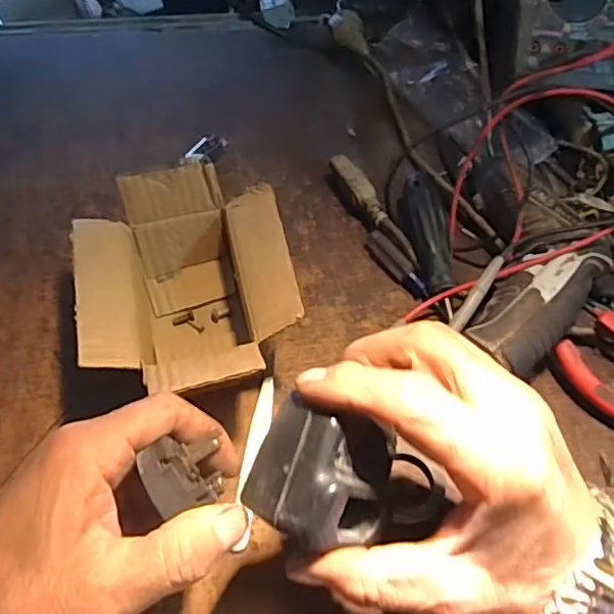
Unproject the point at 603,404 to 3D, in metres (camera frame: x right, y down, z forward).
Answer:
(0.179, 0.059, 0.375)

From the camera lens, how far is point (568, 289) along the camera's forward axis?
384 mm

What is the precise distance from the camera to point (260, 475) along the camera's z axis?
0.245 meters

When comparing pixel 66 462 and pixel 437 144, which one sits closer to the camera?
pixel 66 462

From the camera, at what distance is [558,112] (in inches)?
20.50

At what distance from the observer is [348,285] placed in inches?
17.02

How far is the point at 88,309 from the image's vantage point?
0.348 meters

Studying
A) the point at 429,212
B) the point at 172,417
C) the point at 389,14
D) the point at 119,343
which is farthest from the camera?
the point at 389,14

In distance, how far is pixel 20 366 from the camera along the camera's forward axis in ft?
1.266

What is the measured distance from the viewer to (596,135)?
1.596 feet

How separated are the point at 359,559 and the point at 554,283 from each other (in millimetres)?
226

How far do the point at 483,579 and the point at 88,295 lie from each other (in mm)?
251

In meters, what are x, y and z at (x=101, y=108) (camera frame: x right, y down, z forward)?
(-0.173, -0.167, 0.523)

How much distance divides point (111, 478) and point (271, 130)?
34.9 centimetres

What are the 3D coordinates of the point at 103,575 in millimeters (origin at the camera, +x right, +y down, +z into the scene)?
(-74, 97, 225)

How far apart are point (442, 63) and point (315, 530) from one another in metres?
0.442

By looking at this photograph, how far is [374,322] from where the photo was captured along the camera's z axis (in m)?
0.417

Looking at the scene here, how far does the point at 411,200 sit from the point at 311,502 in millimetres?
268

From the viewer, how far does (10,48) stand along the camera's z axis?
568 mm

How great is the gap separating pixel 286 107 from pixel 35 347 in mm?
286

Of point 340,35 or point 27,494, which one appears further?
point 340,35

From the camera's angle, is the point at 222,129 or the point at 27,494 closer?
the point at 27,494

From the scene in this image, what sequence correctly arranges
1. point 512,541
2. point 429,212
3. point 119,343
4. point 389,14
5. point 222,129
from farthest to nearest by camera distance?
point 389,14 → point 222,129 → point 429,212 → point 119,343 → point 512,541
